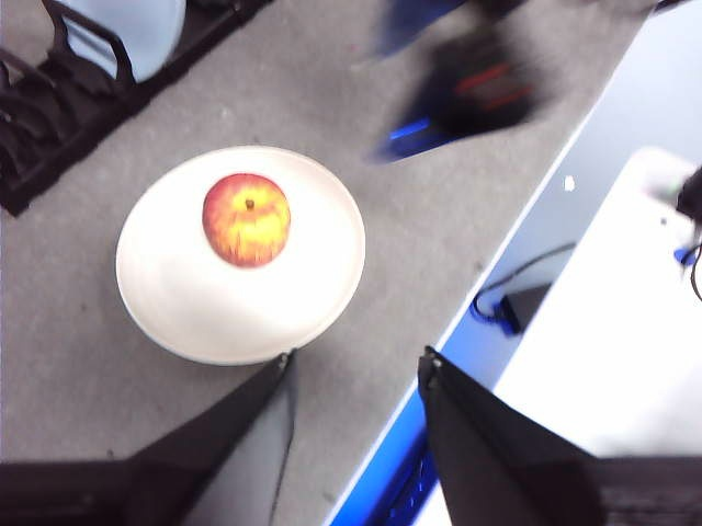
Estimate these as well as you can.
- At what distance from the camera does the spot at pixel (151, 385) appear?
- 38 centimetres
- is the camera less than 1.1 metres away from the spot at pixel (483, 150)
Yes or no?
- yes
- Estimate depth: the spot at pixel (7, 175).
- 44 centimetres
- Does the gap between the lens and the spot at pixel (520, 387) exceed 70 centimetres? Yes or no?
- no
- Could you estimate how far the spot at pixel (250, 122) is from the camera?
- 50 centimetres
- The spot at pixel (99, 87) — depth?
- 49 centimetres
